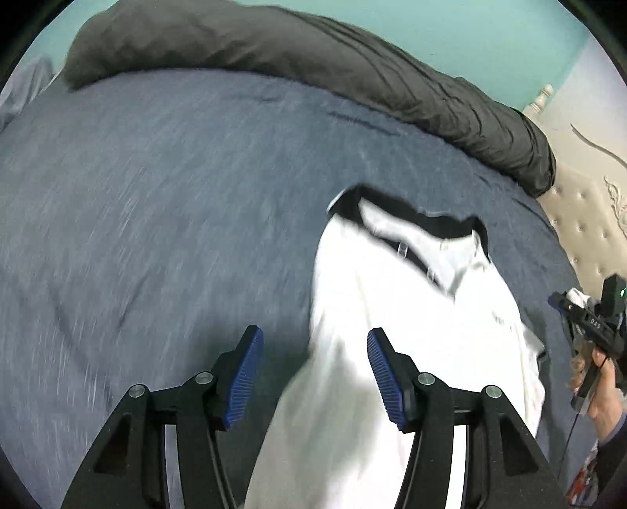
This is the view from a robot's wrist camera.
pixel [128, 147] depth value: 0.213 metres
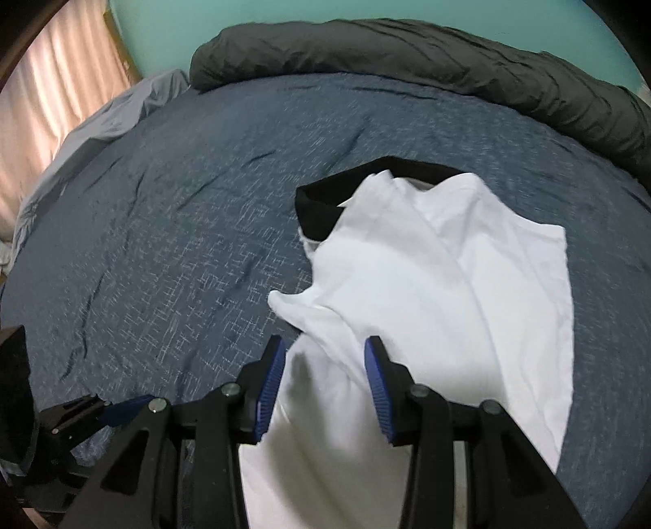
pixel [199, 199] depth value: 0.306 metres
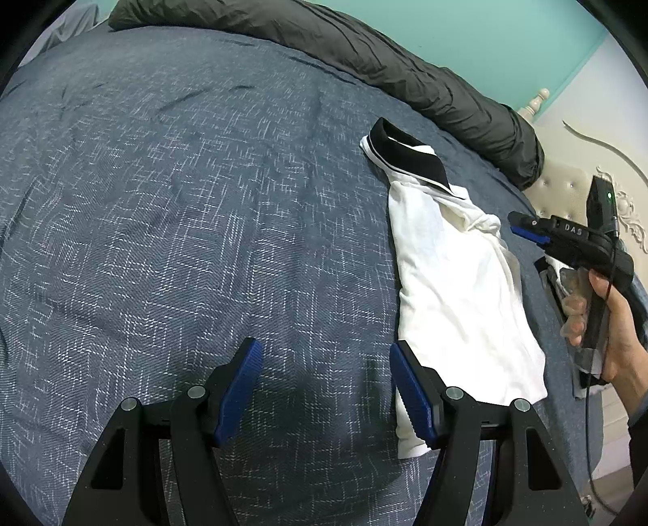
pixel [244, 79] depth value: 0.306 metres
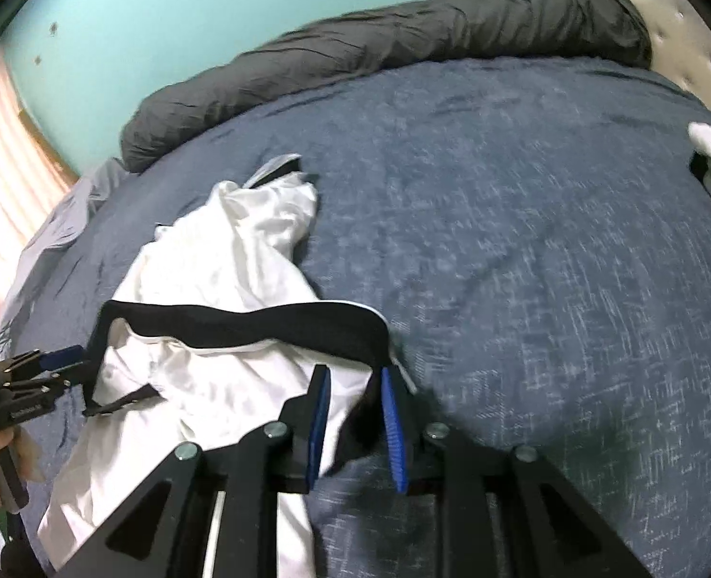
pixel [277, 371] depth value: 0.175 metres
